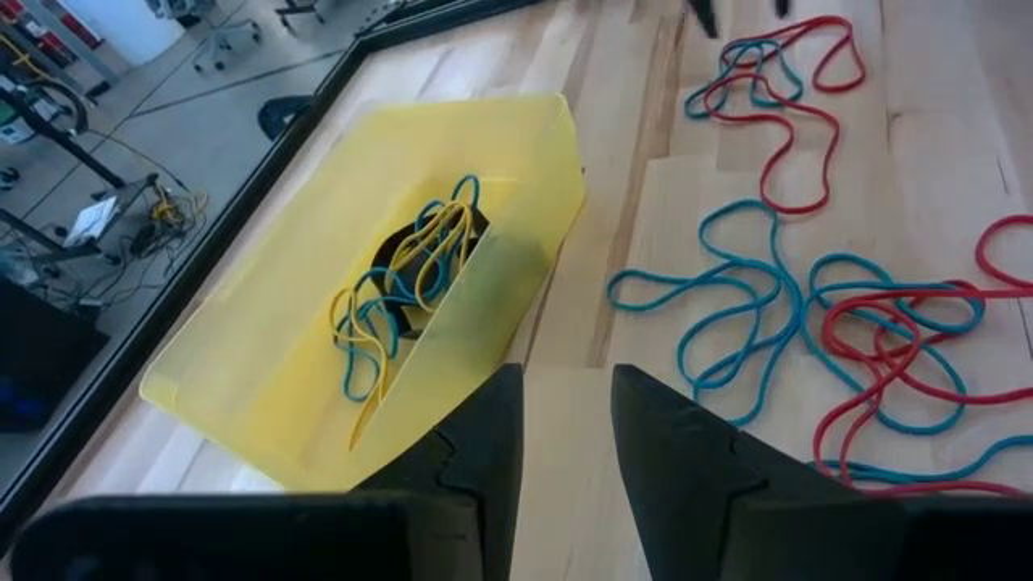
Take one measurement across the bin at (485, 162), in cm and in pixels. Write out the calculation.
Physical size ≈ 29.7 cm
Edge pixels: (244, 460), (551, 96)
Apparent size = √((551 - 244)² + (460 - 96)²) = 476 px
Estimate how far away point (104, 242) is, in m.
2.73
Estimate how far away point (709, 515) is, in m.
0.06
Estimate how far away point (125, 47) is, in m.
4.18
